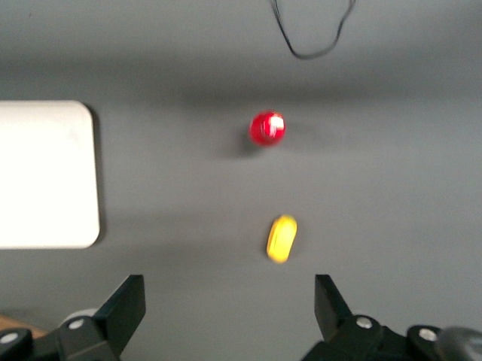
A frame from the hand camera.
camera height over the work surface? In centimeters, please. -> 53.5 cm
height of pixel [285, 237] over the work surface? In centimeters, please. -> 3.8 cm
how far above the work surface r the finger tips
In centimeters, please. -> 38.7 cm
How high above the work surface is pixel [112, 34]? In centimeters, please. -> 0.0 cm
